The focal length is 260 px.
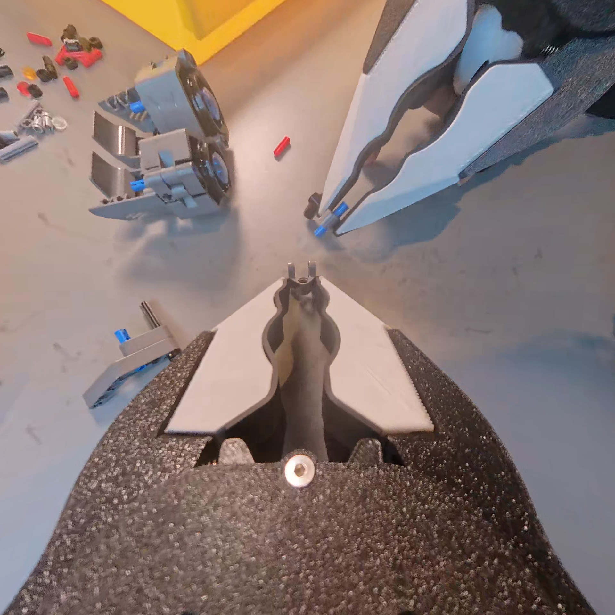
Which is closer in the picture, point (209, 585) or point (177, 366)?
point (209, 585)

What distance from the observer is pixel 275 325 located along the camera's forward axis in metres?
0.10

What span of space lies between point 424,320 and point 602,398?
108 mm

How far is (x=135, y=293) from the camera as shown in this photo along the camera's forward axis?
151 mm

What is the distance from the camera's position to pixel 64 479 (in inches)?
4.95

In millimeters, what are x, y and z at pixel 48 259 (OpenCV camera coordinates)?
(-154, -29, 154)

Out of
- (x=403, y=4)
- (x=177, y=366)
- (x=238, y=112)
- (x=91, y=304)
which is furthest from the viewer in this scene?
(x=238, y=112)

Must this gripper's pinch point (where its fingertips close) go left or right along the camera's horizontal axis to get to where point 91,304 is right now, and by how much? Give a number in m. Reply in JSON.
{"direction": "left", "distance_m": 0.124}

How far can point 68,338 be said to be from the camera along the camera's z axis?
143 millimetres

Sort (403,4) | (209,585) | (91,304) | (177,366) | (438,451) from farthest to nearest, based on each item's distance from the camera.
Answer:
(91,304), (403,4), (177,366), (438,451), (209,585)

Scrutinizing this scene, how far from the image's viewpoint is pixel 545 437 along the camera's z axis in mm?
141

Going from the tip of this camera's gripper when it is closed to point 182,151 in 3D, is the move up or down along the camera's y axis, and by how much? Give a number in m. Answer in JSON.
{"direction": "up", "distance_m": 0.059}

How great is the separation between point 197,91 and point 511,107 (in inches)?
5.93

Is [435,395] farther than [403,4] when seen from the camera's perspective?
No

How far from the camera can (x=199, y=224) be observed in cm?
16.5

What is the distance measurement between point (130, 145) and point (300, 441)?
0.665 ft

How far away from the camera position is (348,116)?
0.13m

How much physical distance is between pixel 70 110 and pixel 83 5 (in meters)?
0.11

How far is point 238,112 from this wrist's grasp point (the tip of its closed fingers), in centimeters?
14.2

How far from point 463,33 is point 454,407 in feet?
0.46

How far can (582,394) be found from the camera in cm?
14.8

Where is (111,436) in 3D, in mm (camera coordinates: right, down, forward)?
(-47, 31, 62)

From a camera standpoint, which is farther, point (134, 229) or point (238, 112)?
point (238, 112)

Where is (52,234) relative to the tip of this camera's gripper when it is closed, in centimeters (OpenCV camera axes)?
(-15.6, -3.0, 0.5)

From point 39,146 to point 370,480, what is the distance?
0.879ft

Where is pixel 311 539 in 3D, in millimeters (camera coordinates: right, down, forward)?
(1, 39, 43)

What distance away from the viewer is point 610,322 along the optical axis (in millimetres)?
160
